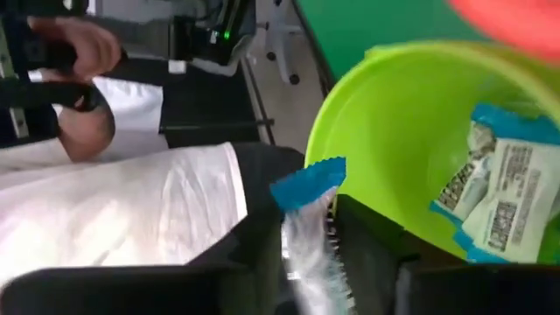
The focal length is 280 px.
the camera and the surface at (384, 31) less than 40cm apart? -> yes
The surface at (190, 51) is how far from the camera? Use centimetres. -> 64.6cm
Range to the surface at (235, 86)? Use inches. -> 96.2in
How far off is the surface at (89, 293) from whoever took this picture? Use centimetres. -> 3.5cm
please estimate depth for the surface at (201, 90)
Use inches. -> 90.4in
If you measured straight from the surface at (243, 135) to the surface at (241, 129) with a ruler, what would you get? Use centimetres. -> 5.6cm
